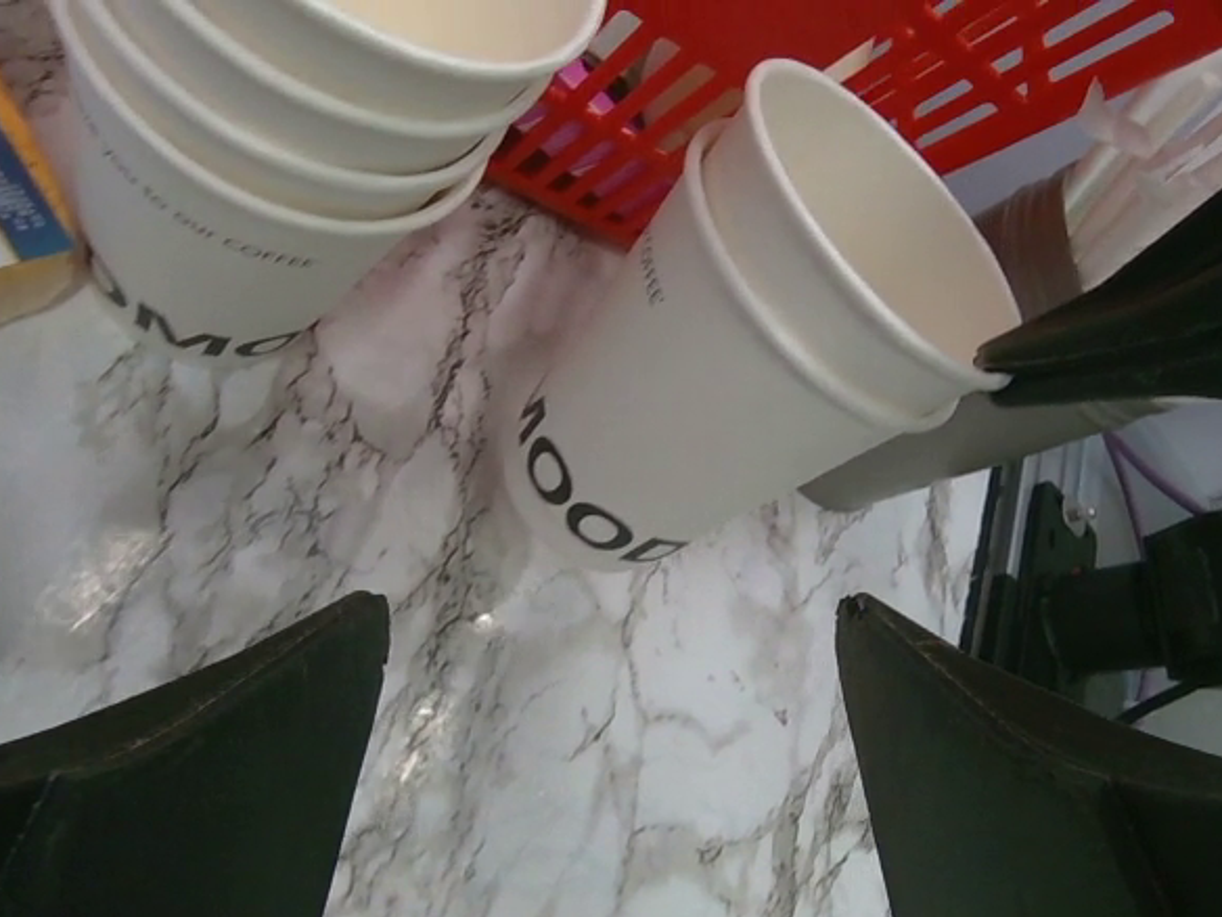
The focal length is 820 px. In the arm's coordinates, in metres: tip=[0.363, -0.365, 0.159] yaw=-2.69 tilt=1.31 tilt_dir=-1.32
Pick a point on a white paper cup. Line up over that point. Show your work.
White paper cup: pixel (850, 229)
Going straight down, the gripper lands at: (356, 705)
Error right in the picture: about 0.068 m
Error up in the picture: about 0.114 m
Picture right, in the arm's axes = (cos(yaw), sin(yaw)) = (cos(-2.69), sin(-2.69)) = (-0.900, -0.436)
Picture up, in the arm's axes = (-sin(yaw), cos(yaw)) = (0.436, -0.900)
Move = error right * picture right + error up * picture up = 0.068 * (-0.900, -0.436) + 0.114 * (0.436, -0.900) = (-0.011, -0.132) m
New position = tip + move = (0.363, -0.365) + (-0.011, -0.132) = (0.352, -0.497) m
Distance to move = sqrt((-0.011)^2 + (-0.132)^2) = 0.132 m
Lined up already (within 0.02 m)? 0.132 >= 0.02, so no
